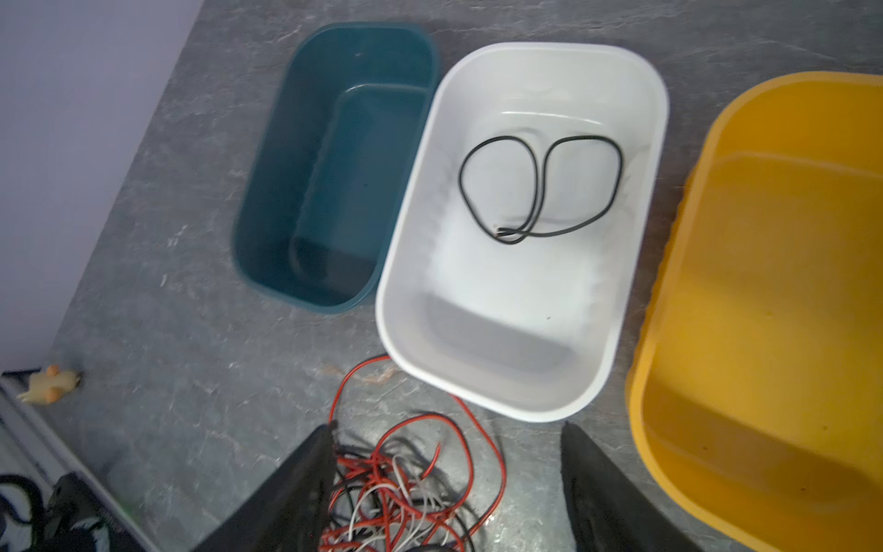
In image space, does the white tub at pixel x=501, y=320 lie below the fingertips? no
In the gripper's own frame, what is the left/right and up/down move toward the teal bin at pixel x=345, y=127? 0.110 meters left, 0.060 meters up
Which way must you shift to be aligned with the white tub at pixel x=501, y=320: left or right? right
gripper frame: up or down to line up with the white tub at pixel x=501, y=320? down
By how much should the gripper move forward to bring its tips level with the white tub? 0.156 meters
